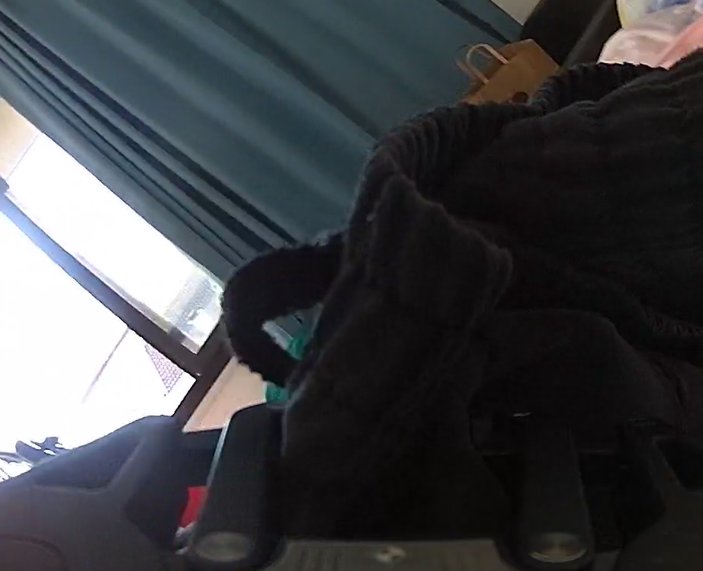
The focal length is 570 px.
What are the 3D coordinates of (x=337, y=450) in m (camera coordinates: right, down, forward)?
(-0.002, 0.024, 0.080)

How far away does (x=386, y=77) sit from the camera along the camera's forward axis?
176.1 centimetres

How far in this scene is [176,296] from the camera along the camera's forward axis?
1871 millimetres

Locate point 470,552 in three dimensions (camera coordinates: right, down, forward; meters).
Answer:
(0.013, 0.030, 0.058)

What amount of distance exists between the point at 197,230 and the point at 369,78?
72.7 cm

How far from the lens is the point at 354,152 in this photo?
1705mm

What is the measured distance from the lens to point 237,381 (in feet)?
5.884

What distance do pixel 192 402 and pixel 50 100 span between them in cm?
110.9

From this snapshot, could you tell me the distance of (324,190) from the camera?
1703 mm

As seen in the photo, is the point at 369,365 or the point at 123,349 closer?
the point at 369,365

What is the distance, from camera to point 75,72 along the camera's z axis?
1658 millimetres

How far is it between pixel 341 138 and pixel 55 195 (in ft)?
3.478

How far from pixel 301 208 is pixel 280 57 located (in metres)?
0.512

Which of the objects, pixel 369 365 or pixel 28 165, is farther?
pixel 28 165

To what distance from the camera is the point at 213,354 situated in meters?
1.827

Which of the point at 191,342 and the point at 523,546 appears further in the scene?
the point at 191,342

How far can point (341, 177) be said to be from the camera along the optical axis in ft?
5.612
